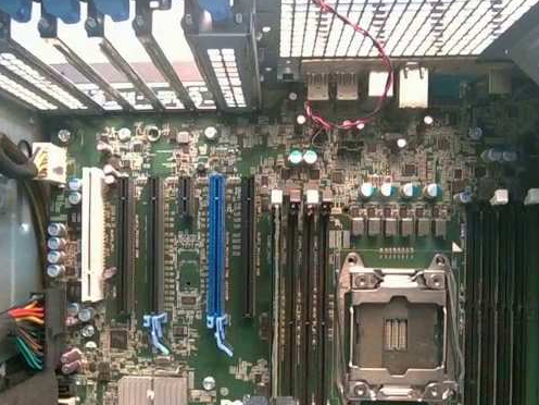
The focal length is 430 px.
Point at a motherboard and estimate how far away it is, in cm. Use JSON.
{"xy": [240, 294], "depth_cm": 28.3}
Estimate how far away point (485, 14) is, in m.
0.20
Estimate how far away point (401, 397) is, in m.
0.27
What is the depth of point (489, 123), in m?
0.27
